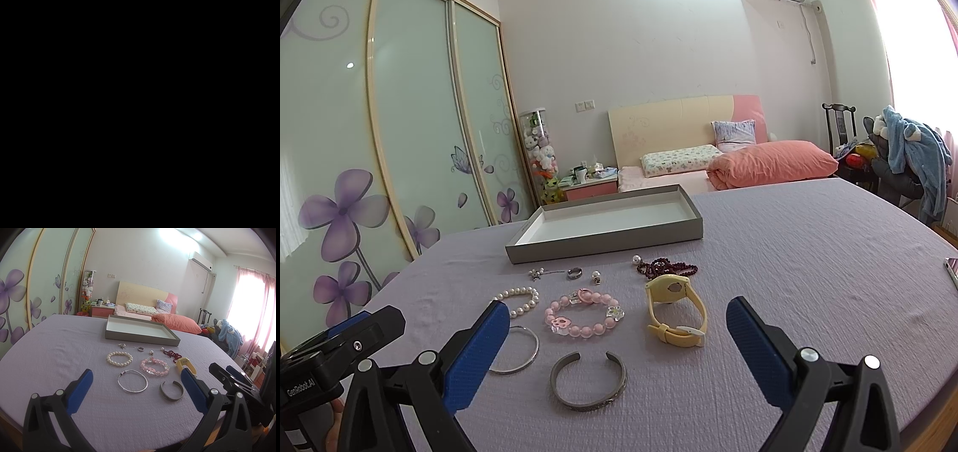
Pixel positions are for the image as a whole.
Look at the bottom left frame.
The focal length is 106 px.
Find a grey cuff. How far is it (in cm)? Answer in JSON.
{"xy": [171, 391], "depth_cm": 23.9}
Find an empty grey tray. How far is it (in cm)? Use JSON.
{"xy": [141, 338], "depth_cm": 41.4}
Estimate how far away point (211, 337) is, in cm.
210.0
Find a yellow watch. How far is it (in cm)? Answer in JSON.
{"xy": [185, 364], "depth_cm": 33.3}
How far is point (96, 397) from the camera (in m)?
0.18
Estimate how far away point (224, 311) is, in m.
2.02
